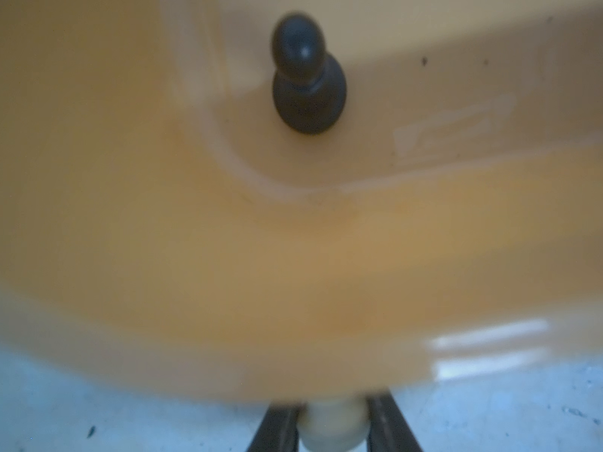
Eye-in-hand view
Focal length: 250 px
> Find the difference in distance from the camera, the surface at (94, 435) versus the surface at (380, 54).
3.3 centimeters
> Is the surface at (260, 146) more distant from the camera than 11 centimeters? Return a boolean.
False
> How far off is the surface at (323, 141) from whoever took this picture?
7.6 centimeters
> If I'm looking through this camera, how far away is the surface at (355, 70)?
7.2 centimeters
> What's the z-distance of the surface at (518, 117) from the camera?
6.8 centimeters
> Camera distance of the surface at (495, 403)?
8.5 centimeters
